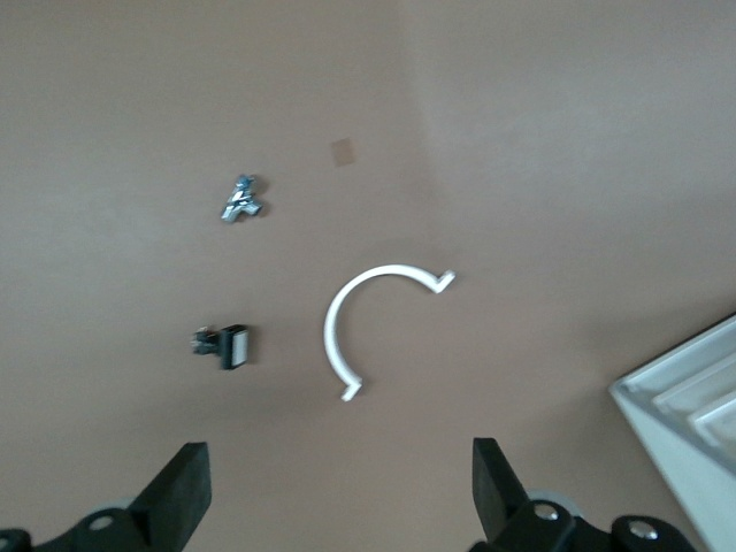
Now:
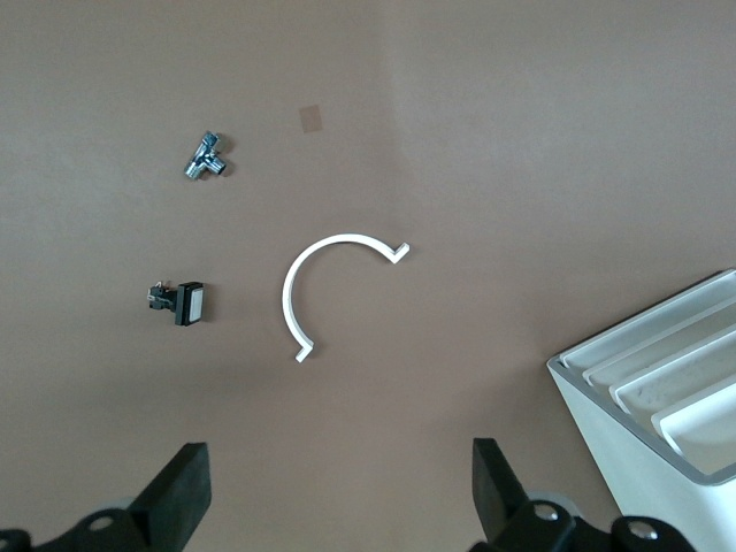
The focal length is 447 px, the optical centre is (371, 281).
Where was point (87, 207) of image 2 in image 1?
[131, 258]
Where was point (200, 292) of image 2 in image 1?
[244, 335]
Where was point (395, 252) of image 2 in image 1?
[438, 281]
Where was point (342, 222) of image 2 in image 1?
[381, 254]
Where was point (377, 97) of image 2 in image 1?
[409, 124]
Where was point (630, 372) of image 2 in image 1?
[710, 396]
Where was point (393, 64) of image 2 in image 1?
[423, 90]
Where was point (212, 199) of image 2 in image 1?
[250, 241]
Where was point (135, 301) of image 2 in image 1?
[179, 347]
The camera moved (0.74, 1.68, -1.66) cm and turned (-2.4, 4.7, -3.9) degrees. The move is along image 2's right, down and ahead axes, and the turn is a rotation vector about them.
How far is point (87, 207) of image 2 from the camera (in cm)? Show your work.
In image 1: (131, 258)
Lens distortion: small
Corrected for the turn = (131, 258) rotated by (2.4, -4.7, 3.9) degrees = (83, 219)
Disparity in y = 219 - 207 = 12 px
Pixels from centre = 219 - 281 = -62 px
Depth = (focal length · move down - pixels from centre · move ahead) / disparity = (447 · 1.68 - (-62) · (-1.66)) / 12 = (750.96 - 102.92) / 12 = 648.04 / 12 = 54.0 cm
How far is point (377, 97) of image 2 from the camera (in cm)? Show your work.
In image 1: (409, 124)
Lens distortion: small
Corrected for the turn = (409, 124) rotated by (2.4, -4.7, 3.9) degrees = (384, 105)
Disparity in y = 105 - 97 = 8 px, too small to triangulate
Depth by eye ≈ 53.0 cm
